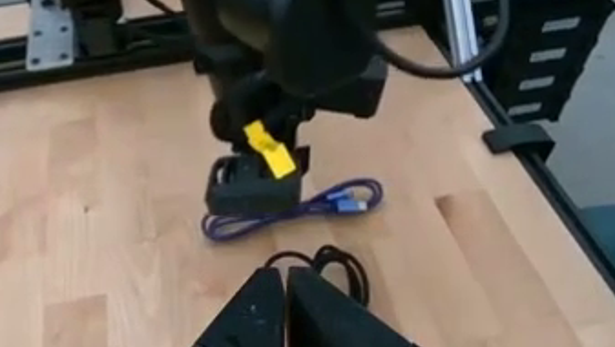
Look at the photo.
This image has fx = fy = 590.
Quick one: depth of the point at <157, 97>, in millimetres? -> About 601 millimetres.
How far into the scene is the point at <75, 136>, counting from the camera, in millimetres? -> About 558 millimetres.
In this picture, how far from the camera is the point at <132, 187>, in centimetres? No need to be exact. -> About 51 centimetres.
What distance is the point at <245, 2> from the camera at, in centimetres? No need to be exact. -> About 28 centimetres.
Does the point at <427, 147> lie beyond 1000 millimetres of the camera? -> Nope.
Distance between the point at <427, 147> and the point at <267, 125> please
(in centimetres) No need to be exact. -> About 23 centimetres.
